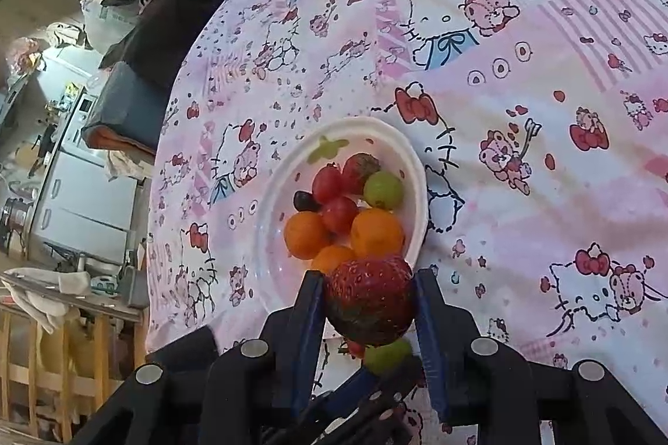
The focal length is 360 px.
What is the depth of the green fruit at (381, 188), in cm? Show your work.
True size ~ 3.1 cm
Edges: (364, 184), (403, 195)
Apparent size = sqrt((403 - 364)**2 + (195 - 184)**2) = 41 px
Distance from the camera = focal length * true size / apparent size = 360 * 3.1 / 41 = 27.2 cm
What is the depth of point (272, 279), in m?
0.333
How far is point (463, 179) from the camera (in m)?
0.252
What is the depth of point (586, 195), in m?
0.189
